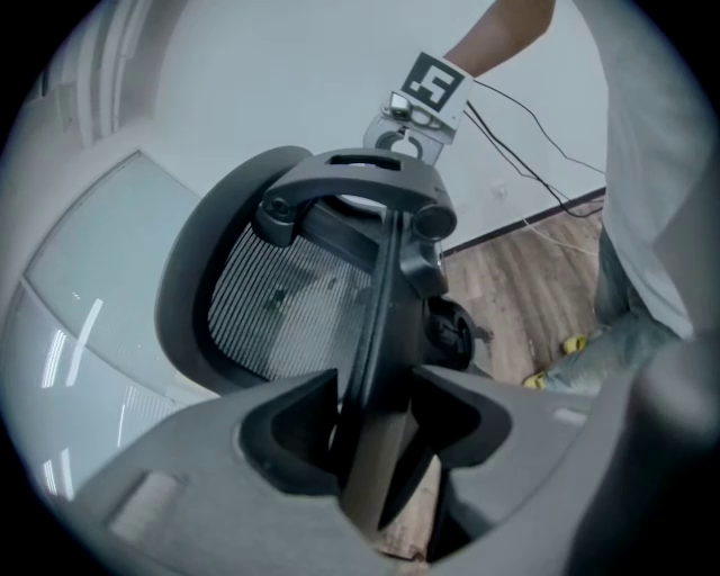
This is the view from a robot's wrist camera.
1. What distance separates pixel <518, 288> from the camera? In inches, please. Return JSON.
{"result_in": 30.7}
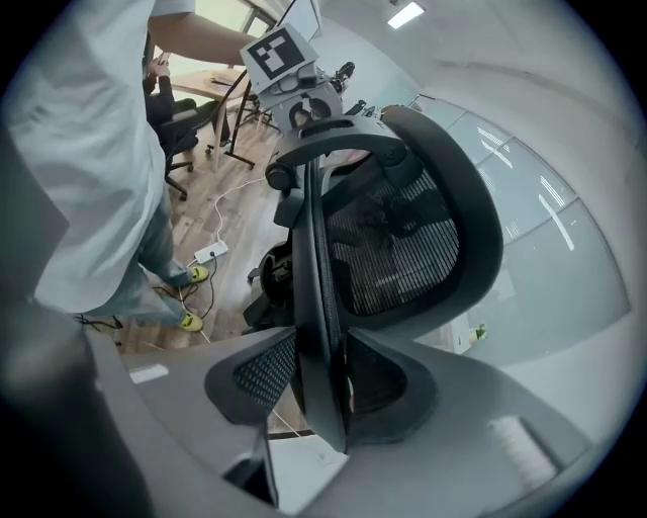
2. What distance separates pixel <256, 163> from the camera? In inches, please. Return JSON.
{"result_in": 58.2}
